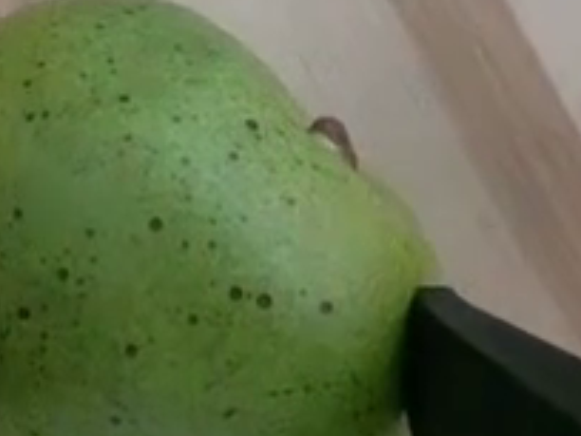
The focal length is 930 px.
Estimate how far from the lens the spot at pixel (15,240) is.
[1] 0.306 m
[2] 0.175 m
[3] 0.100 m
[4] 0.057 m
3
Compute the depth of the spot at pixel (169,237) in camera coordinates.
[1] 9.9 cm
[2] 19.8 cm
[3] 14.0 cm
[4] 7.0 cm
1
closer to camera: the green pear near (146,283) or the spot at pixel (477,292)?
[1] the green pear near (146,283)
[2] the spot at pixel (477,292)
1
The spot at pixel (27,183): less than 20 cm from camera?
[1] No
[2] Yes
2
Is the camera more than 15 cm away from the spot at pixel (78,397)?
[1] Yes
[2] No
2
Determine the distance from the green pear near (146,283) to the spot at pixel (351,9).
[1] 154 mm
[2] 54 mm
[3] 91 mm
3
